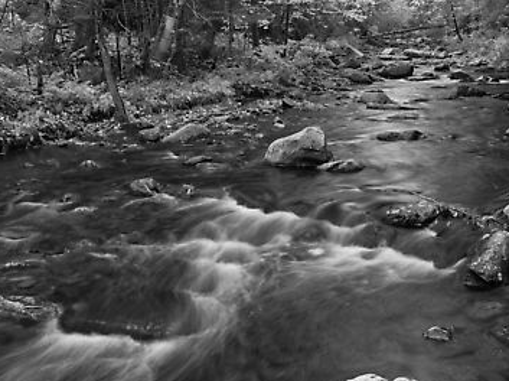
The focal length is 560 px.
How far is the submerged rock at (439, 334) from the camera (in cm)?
461.3
